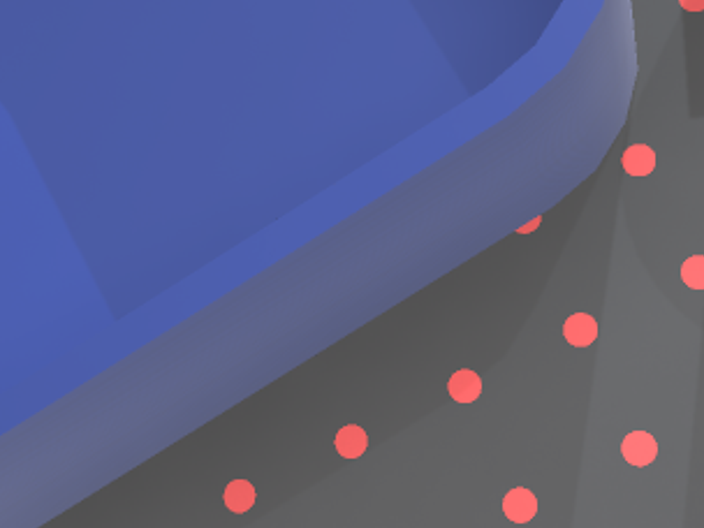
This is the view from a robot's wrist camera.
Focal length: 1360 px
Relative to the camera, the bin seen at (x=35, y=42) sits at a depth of 32.9cm.
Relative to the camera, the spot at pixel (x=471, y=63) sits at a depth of 30.1cm.
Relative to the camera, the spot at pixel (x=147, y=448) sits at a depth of 29.7cm.
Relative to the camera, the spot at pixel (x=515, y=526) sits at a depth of 28.3cm.
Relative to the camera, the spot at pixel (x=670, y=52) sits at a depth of 29.3cm.
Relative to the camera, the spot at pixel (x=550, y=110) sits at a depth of 23.8cm.
